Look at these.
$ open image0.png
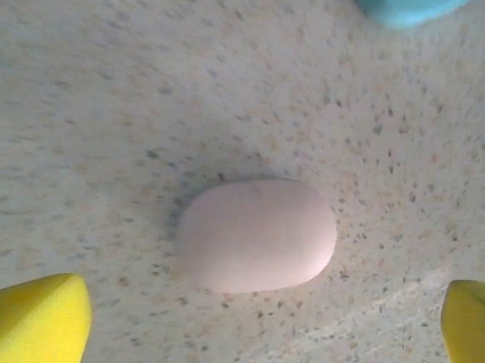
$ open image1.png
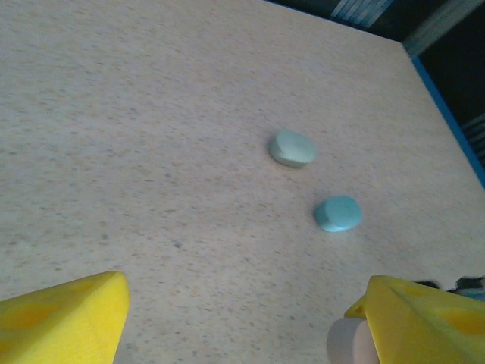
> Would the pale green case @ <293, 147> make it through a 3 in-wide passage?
Yes
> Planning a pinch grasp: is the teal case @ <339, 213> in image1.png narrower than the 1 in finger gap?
No
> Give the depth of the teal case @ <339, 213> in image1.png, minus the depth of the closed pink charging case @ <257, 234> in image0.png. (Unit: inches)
7.3
